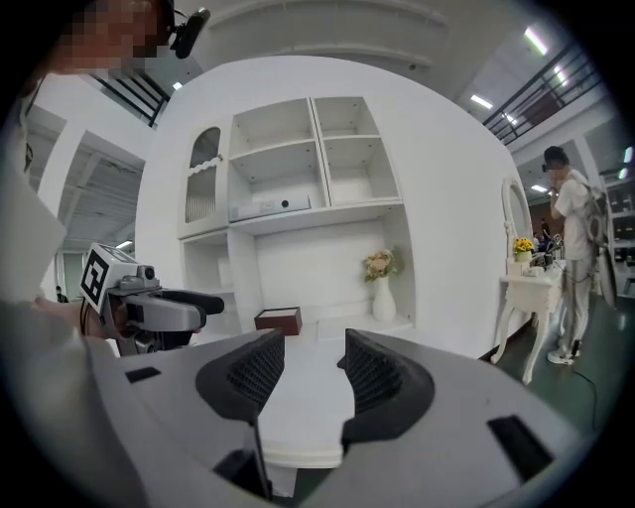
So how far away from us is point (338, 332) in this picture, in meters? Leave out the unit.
0.578
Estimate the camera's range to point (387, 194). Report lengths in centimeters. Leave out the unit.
59.8
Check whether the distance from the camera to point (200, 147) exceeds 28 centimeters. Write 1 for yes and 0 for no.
1
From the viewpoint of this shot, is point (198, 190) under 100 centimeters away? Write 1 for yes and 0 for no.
1
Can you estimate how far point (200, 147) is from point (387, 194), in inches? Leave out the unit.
37.5
